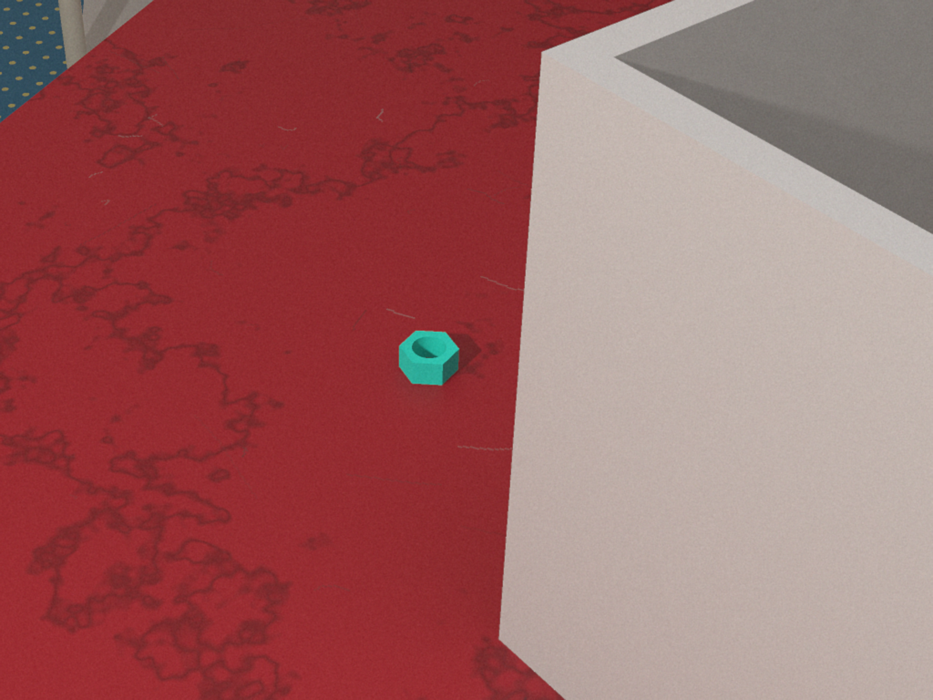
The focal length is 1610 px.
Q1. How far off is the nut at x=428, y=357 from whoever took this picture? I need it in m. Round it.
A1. 0.51 m

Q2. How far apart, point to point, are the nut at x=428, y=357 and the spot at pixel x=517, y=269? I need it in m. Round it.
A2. 0.06 m

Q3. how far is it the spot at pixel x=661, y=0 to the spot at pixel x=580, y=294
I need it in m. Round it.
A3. 0.41 m

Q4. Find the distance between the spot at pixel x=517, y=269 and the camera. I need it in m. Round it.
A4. 0.55 m

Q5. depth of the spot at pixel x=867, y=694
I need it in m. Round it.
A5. 0.31 m

